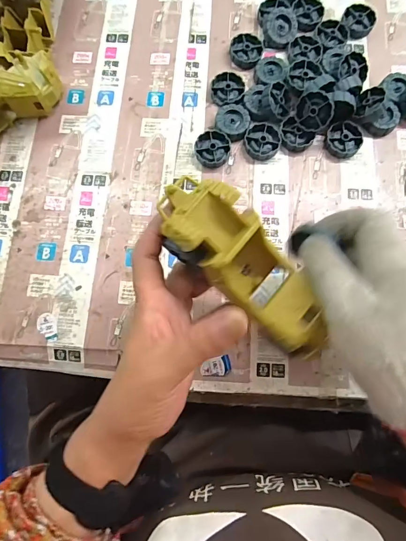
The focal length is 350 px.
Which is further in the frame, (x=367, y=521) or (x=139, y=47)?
(x=139, y=47)

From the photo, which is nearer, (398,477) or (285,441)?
(398,477)

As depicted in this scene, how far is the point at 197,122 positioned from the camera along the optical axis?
40.4cm

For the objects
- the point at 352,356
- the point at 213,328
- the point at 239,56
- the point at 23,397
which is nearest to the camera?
the point at 213,328

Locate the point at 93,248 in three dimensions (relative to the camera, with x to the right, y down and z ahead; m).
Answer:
(-0.115, -0.024, 0.374)

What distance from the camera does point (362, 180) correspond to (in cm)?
39.1

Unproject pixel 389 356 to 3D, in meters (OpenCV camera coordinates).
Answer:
(0.120, 0.055, 0.227)

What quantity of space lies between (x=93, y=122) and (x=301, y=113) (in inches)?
9.25

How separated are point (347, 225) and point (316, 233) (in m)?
0.025

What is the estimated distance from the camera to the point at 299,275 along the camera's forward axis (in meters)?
0.275

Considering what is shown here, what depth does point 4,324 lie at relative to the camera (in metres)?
0.361

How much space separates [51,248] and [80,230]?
0.036 m

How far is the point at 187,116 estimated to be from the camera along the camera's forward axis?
40.5 cm

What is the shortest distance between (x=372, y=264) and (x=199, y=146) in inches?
8.89

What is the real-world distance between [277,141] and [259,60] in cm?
10.5

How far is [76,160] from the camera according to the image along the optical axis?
1.307 feet

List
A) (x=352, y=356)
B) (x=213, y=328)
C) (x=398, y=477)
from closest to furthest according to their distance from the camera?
(x=213, y=328), (x=352, y=356), (x=398, y=477)

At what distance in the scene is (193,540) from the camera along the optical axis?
0.802 ft

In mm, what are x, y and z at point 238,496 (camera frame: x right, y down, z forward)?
(29, 183, 285)

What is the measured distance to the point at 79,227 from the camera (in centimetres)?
38.0

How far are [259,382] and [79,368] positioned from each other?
181 mm

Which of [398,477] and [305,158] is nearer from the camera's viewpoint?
[398,477]

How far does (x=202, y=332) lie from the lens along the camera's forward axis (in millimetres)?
216
